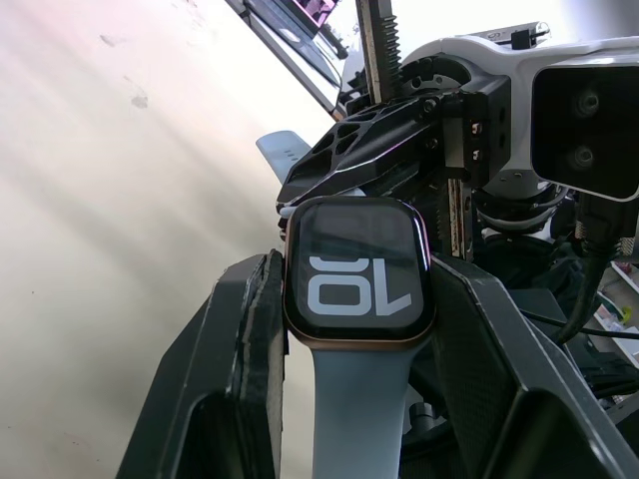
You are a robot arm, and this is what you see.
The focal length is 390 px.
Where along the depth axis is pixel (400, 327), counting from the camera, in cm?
About 8.1 cm from the camera.
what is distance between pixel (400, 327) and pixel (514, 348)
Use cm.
Roughly 2.5 cm in a straight line.
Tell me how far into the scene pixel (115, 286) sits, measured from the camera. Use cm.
I'd say 14.1 cm.
